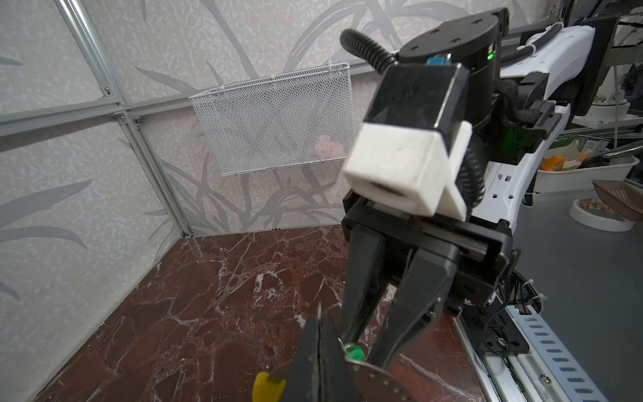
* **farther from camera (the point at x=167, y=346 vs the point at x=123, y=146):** the point at x=123, y=146
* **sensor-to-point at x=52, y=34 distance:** 48.1 cm
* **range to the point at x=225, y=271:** 56.3 cm
